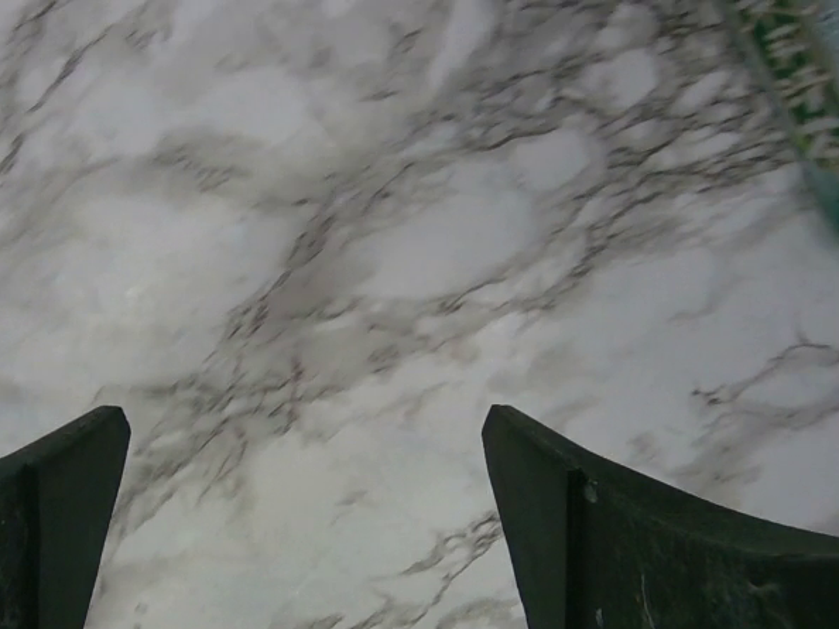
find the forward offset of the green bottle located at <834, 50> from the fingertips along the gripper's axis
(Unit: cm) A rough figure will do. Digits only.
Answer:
13
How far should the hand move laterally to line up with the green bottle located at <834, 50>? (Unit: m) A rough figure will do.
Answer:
0.18 right
